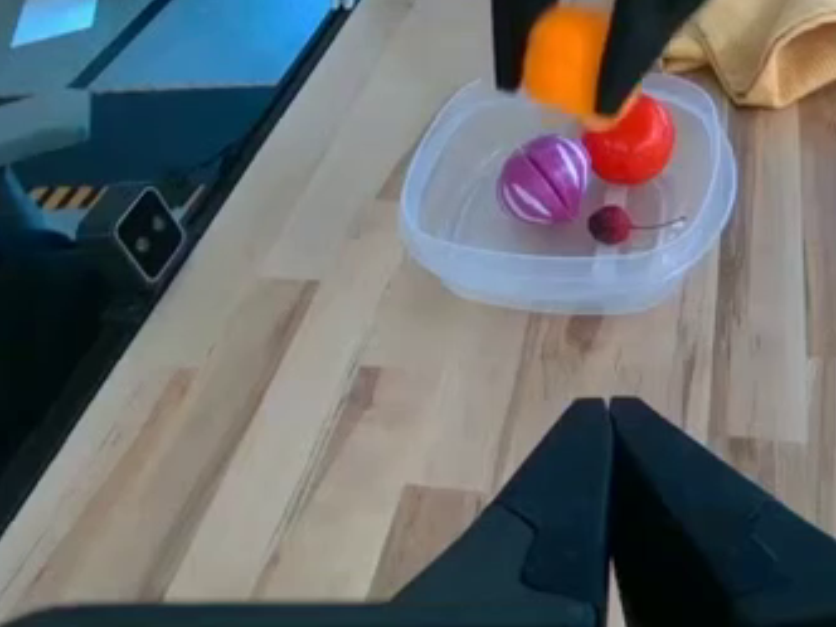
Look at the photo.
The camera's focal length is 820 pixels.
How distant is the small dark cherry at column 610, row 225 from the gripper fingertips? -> 33.5 cm
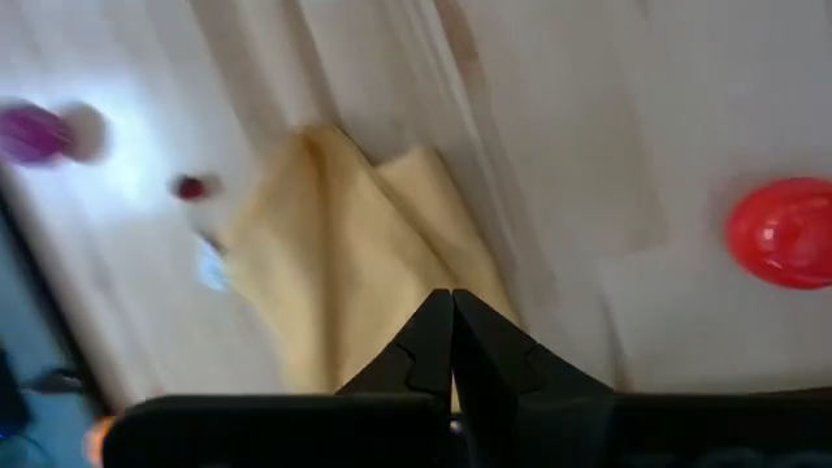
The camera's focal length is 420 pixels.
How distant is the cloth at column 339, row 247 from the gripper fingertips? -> 18.5 cm
